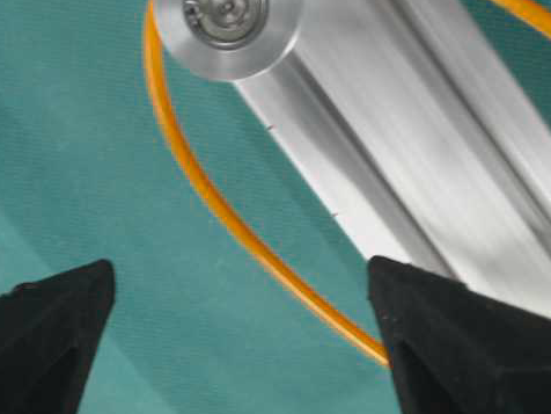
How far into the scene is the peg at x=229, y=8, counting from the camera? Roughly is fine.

0.16 metres.

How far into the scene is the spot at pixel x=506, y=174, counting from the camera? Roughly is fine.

0.20 metres.

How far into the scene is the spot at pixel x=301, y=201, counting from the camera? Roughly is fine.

0.23 metres.

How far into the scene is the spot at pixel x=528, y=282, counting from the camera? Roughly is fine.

0.20 metres.

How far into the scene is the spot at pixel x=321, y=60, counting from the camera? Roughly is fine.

0.20 metres.

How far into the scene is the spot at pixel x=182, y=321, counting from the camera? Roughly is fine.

0.25 metres.

